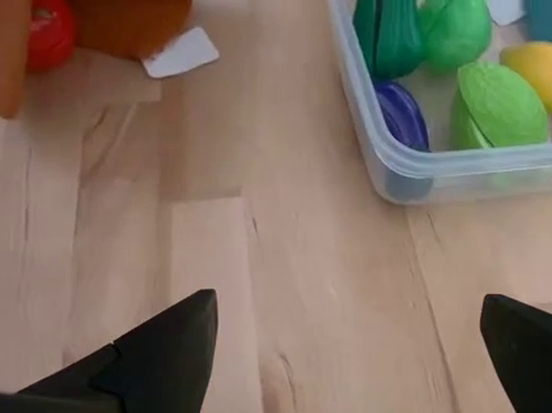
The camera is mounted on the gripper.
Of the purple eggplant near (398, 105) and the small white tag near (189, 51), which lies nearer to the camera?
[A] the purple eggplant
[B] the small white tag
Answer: [A] the purple eggplant
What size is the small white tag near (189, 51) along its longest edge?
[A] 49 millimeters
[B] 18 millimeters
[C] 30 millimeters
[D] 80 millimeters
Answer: [A] 49 millimeters
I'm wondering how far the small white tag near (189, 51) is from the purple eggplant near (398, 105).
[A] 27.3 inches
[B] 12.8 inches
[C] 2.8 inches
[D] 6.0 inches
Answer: [D] 6.0 inches
